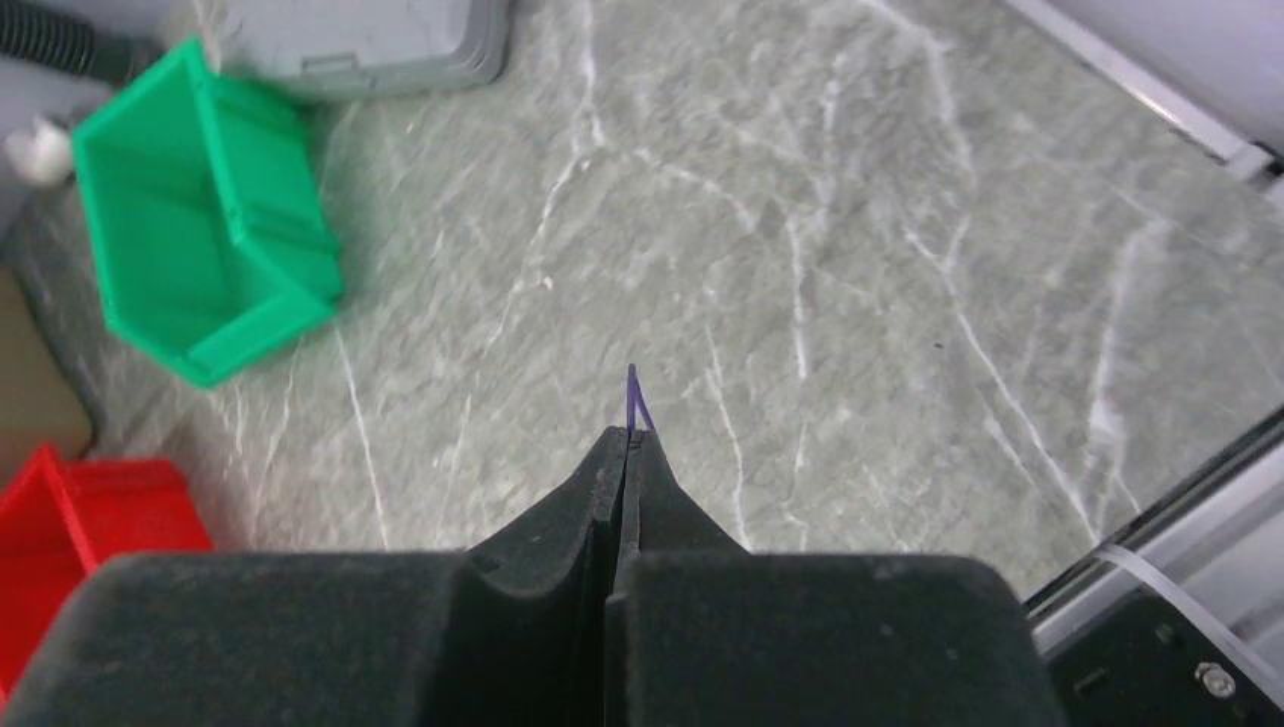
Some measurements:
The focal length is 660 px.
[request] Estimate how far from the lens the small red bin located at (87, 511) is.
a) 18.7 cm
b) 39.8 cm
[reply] b) 39.8 cm
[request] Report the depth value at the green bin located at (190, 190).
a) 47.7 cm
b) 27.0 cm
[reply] a) 47.7 cm
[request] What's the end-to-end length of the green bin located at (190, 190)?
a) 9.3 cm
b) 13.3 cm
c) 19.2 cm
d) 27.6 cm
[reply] c) 19.2 cm
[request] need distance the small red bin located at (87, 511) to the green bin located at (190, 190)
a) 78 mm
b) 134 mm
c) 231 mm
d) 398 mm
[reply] c) 231 mm
